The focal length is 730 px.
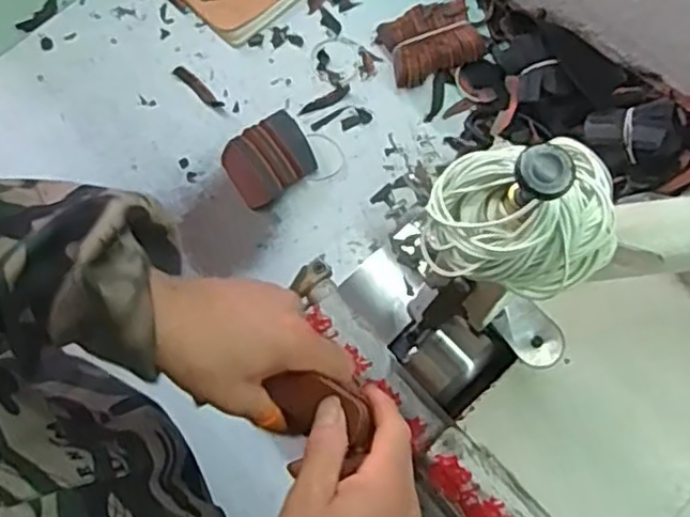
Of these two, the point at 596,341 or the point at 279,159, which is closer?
the point at 596,341

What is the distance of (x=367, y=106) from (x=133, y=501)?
438mm

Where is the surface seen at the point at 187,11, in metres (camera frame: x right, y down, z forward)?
(-0.158, -0.249, 0.728)

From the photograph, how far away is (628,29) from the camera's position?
0.64 metres

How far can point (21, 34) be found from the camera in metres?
0.72

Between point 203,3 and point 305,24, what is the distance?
0.341ft

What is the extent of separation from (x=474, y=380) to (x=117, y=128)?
419mm

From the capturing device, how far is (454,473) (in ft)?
1.53

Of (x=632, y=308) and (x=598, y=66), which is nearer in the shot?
(x=632, y=308)

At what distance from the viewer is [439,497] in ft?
1.55

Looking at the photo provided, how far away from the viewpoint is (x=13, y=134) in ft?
2.25

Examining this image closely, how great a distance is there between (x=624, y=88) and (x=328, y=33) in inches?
11.17

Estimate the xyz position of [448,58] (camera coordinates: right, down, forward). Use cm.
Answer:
(9.9, -19.2, 69.7)

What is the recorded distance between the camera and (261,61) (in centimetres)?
71.7

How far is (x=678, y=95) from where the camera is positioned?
2.078 feet

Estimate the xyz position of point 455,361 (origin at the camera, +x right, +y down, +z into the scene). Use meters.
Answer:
(0.073, 0.069, 0.488)

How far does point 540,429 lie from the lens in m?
0.47

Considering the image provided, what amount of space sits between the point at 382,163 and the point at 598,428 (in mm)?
316

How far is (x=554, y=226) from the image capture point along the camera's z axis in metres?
0.30

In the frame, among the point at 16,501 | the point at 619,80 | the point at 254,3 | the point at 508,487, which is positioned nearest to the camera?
the point at 16,501

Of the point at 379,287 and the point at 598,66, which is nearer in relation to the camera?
the point at 379,287

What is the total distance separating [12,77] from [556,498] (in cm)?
61.4

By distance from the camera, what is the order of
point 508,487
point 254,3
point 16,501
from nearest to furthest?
point 16,501 → point 508,487 → point 254,3
